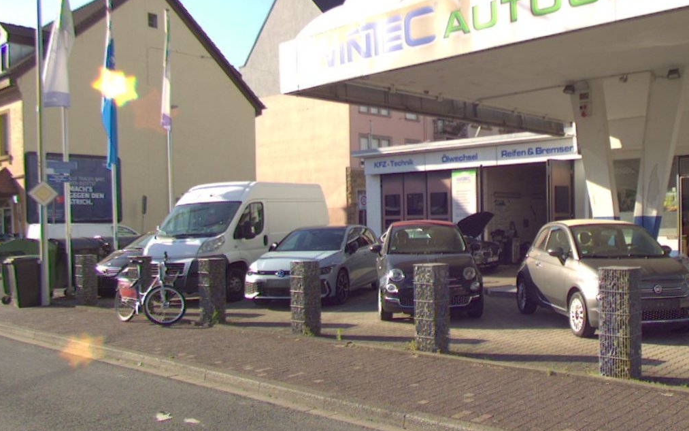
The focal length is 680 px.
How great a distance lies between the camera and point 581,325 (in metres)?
8.33

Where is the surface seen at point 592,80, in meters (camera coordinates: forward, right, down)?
(11.89, 4.52, -2.38)

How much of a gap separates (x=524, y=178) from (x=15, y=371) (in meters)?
19.1

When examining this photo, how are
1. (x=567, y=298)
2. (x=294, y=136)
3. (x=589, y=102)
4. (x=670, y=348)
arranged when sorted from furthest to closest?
(x=294, y=136) > (x=589, y=102) > (x=567, y=298) > (x=670, y=348)

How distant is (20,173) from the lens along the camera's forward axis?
1163 inches

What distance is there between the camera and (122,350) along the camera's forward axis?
9.32 meters

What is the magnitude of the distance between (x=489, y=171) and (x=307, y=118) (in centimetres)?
2322

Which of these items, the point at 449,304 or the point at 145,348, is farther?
the point at 145,348

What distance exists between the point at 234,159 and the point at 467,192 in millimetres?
17308

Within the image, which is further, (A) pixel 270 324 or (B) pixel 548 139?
(B) pixel 548 139

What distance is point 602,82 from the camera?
1193 centimetres

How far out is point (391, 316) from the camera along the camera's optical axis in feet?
33.7

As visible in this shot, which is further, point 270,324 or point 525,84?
point 525,84

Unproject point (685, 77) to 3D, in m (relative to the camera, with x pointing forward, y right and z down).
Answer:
(10.71, 5.69, -2.24)

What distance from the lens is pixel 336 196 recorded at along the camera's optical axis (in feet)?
138

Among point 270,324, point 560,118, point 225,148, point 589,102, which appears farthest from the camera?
point 225,148

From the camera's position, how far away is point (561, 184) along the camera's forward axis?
62.1 feet

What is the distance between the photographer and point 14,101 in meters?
30.0

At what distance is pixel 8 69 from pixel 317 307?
26.2 m

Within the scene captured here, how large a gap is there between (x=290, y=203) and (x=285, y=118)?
101 feet

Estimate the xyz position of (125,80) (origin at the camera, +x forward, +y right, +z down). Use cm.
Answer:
(3243, -971, -591)

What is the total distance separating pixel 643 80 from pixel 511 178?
1172 centimetres

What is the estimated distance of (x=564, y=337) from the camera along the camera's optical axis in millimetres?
8460
